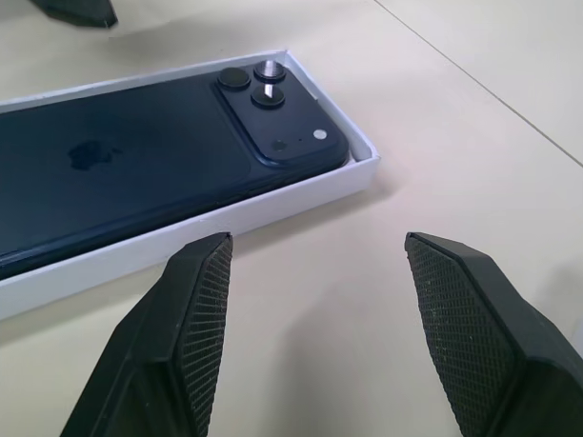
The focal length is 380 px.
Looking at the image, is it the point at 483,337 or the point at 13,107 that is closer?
the point at 483,337

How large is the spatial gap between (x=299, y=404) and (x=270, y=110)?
0.132 metres

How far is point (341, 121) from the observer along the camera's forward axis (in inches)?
7.56

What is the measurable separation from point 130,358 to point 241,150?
12.3 centimetres

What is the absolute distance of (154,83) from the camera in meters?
0.190

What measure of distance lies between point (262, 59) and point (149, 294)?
182 mm

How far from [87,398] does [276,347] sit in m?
0.085

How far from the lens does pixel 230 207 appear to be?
0.148 meters

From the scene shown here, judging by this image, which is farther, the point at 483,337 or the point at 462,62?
the point at 462,62

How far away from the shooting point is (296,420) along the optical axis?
4.68 inches

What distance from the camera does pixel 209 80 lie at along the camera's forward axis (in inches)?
7.74

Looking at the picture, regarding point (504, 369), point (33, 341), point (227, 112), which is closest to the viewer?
point (504, 369)

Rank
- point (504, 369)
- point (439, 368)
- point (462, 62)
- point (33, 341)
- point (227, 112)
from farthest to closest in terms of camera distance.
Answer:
point (462, 62) > point (227, 112) > point (33, 341) > point (439, 368) > point (504, 369)

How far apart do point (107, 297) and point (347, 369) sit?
94mm

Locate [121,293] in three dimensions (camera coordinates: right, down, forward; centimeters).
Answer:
(-6.6, 2.9, 14.4)

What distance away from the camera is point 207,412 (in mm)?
71

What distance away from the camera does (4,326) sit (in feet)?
0.438

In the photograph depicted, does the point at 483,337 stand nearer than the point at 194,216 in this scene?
Yes

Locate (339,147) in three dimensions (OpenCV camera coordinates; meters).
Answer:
(0.023, -0.034, 0.178)

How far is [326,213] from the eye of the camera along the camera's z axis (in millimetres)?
180

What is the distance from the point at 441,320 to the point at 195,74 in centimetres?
17.6

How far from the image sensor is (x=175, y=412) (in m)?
0.061

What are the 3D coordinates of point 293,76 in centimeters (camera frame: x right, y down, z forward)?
(0.1, -7.8, 20.7)
